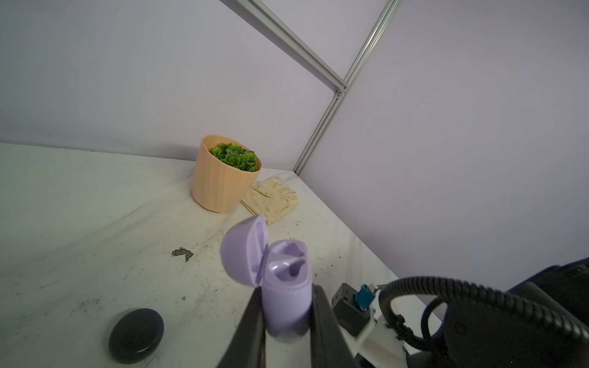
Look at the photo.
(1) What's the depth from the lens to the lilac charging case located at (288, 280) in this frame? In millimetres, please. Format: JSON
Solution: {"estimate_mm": 83}
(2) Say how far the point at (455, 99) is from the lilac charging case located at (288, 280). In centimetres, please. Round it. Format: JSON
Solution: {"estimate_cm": 79}
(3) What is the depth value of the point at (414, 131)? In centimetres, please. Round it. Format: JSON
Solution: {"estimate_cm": 70}
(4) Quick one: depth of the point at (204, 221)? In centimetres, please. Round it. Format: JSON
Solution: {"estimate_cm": 43}
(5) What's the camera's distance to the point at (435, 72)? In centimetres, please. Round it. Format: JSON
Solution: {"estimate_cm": 66}
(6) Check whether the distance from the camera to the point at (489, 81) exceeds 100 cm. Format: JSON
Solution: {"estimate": false}
